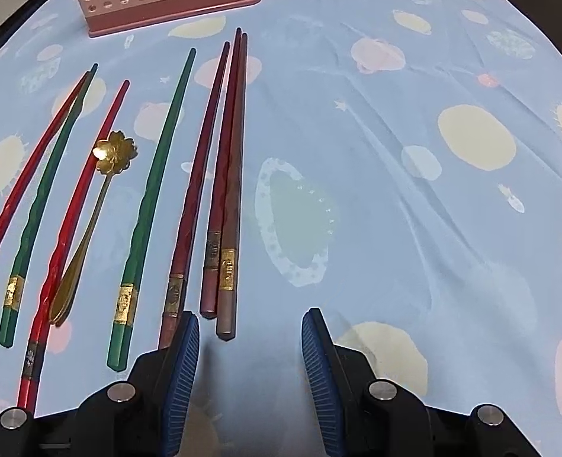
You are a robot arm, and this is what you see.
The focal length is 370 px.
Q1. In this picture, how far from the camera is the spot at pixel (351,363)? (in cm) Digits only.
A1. 9.2

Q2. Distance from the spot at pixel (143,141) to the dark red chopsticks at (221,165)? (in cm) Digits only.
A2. 5.8

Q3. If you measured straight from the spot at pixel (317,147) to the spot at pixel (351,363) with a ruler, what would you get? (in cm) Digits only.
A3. 13.1

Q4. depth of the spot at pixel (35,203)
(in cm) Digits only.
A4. 19.0

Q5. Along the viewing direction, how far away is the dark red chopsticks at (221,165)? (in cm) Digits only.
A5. 19.3

